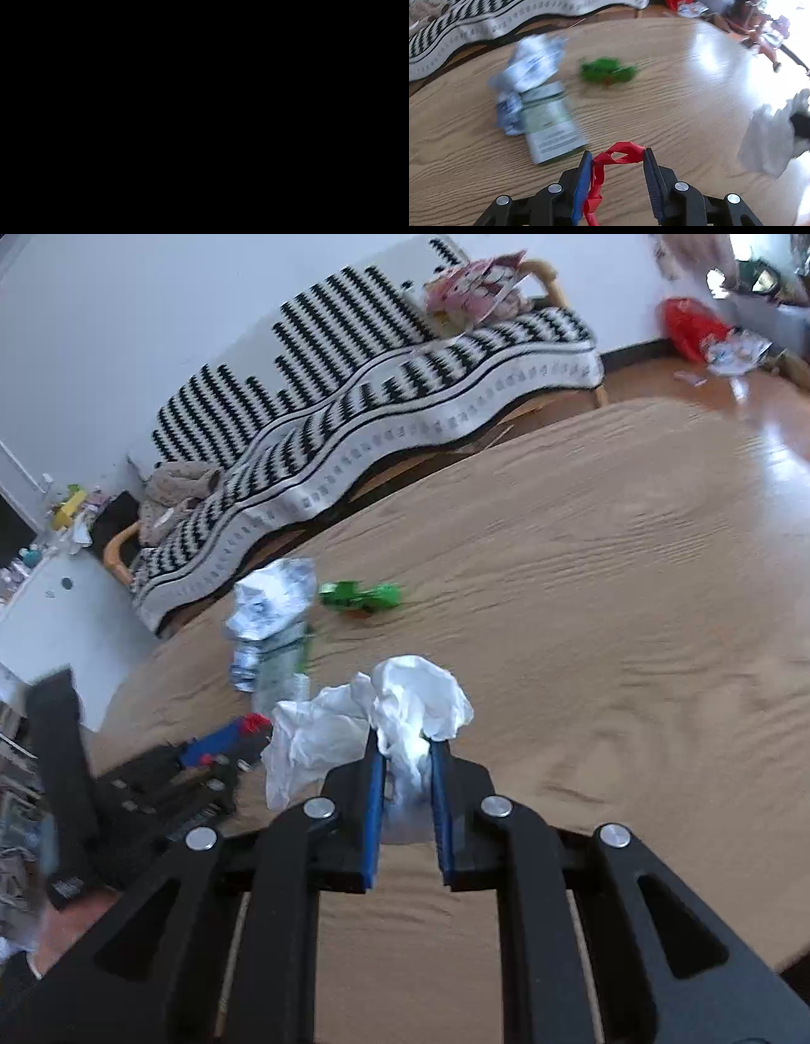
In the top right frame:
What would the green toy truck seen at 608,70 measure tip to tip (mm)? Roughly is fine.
about 76 millimetres
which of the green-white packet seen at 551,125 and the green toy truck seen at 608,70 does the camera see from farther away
the green toy truck
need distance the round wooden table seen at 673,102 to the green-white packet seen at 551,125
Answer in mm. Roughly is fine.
about 158 millimetres
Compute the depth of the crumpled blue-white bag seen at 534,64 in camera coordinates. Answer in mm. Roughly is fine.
about 186 millimetres
